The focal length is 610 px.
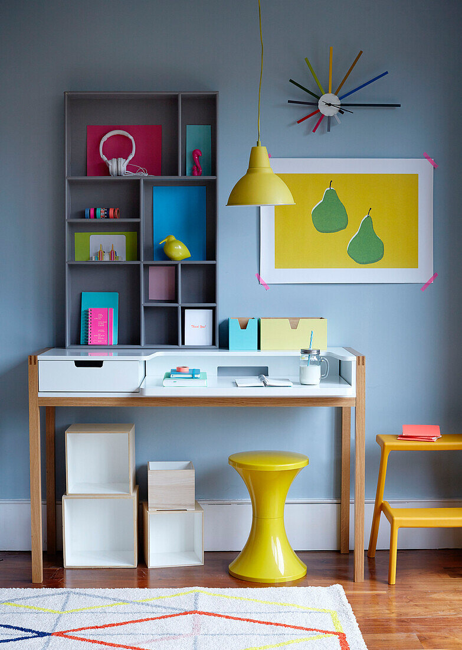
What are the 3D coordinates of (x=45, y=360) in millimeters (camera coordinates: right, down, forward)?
(-805, 155, 2623)

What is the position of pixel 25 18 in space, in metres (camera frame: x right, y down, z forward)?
(-1.01, -1.50, 2.98)

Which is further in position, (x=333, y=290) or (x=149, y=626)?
(x=333, y=290)

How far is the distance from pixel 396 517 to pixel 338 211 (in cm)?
148

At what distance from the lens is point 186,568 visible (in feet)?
9.20

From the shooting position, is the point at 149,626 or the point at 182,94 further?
the point at 182,94

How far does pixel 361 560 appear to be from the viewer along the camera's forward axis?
267 centimetres

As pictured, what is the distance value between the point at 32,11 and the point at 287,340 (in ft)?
6.70

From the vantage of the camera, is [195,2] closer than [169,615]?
No

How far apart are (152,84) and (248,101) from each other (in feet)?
1.58

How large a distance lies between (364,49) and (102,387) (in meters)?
2.08

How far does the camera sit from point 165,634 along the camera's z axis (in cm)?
222

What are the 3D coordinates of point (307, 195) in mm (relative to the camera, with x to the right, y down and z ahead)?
(384, -649, 3035)

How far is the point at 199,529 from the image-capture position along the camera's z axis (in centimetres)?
284

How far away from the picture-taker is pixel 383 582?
2682 mm

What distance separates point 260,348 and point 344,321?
473 mm

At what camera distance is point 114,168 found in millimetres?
2941

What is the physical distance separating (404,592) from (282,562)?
53 cm

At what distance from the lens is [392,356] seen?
3.10 meters

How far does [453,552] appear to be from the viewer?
10.0ft

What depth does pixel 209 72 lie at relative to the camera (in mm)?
3010
